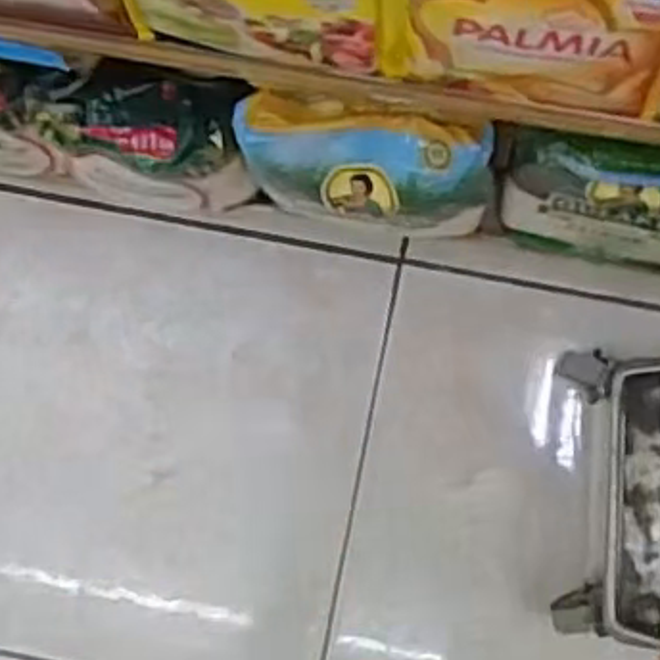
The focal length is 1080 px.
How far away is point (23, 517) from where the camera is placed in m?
0.990

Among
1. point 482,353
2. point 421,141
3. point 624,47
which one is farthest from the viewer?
point 482,353

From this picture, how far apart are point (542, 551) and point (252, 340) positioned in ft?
1.028

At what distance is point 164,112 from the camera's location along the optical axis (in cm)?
71.2

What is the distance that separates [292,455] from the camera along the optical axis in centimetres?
96.3

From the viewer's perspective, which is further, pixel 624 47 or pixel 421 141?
pixel 421 141

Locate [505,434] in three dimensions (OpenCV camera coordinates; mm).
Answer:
(152, 90, 926)

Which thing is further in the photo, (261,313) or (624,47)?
(261,313)

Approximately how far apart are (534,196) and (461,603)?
1.299ft

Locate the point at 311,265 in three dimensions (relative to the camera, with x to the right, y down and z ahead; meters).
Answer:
(-0.016, -0.057, 0.955)

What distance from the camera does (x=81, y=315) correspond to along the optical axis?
0.985m

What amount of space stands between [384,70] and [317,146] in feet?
0.390

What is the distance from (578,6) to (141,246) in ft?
1.967

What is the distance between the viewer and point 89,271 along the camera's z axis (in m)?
0.982

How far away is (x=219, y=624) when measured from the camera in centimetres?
96.7

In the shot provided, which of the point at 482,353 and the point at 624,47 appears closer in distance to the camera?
the point at 624,47

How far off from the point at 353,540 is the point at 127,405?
23.5 cm

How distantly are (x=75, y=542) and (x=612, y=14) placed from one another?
714mm

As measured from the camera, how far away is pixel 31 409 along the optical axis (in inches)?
39.13

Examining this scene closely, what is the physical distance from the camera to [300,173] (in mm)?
666

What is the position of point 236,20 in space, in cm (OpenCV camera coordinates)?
(-4.5, -15.1, 52.8)

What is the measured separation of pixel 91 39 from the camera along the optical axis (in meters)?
0.576

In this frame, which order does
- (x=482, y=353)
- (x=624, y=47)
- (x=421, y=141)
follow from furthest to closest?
1. (x=482, y=353)
2. (x=421, y=141)
3. (x=624, y=47)
